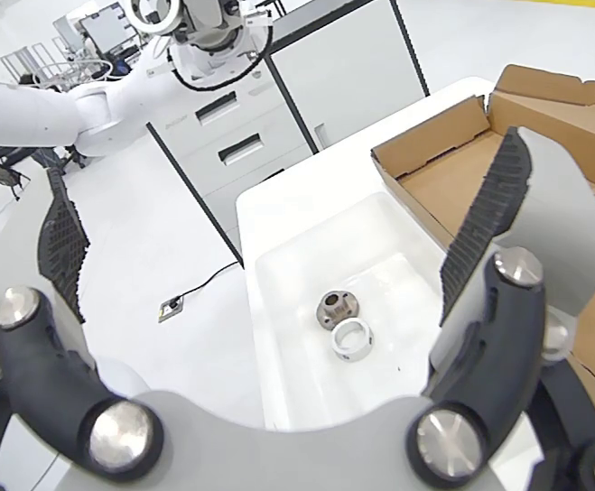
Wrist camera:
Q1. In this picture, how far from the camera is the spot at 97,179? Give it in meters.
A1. approximately 4.350 meters

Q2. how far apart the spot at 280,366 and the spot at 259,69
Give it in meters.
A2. approximately 0.782 meters

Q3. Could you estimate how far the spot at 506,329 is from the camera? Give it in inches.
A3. approximately 2.8 inches

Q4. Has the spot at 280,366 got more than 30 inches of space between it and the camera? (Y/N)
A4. N

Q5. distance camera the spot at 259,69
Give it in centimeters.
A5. approximately 106.6 centimeters

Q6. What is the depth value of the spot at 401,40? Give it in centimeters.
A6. approximately 108.8 centimeters

